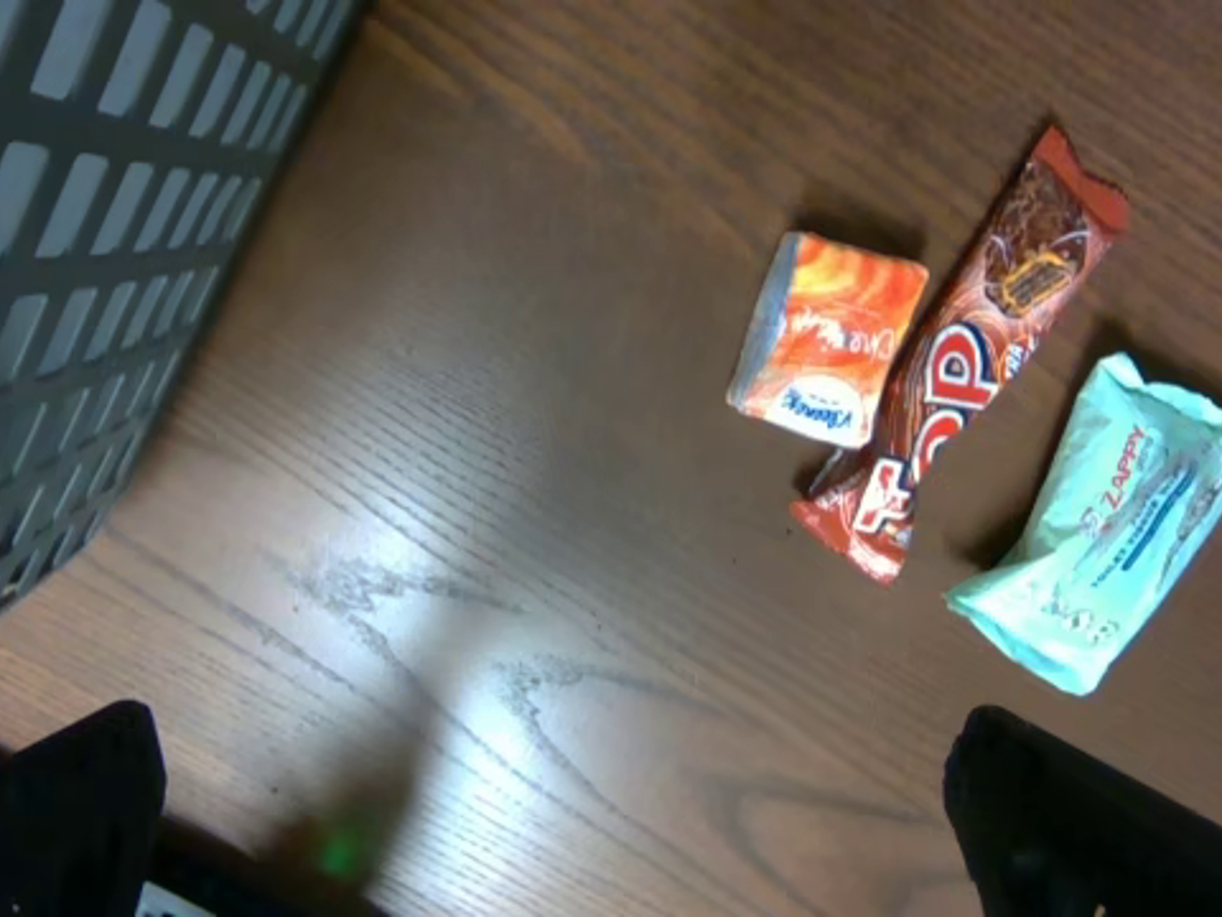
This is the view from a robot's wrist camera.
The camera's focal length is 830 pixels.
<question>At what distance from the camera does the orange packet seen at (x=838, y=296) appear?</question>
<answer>31 cm.</answer>
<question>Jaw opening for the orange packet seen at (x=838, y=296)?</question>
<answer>6 cm.</answer>
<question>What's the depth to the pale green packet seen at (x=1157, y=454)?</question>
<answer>31 cm.</answer>
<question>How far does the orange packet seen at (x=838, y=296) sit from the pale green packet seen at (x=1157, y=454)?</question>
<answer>13 cm.</answer>
